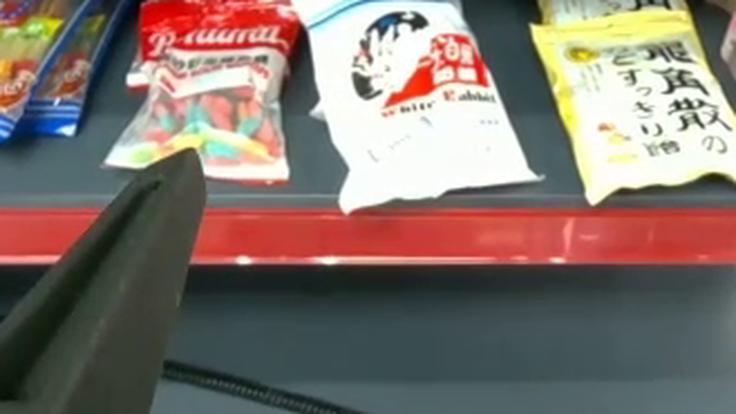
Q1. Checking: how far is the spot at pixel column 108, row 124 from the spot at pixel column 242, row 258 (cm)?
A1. approx. 15 cm

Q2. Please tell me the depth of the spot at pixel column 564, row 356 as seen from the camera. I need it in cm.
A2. approx. 81 cm

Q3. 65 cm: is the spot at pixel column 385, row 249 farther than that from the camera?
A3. nope

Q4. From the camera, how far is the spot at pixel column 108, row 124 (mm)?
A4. approx. 551 mm

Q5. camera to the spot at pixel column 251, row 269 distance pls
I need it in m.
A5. approx. 0.93 m

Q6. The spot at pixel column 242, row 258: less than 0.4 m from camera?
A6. nope

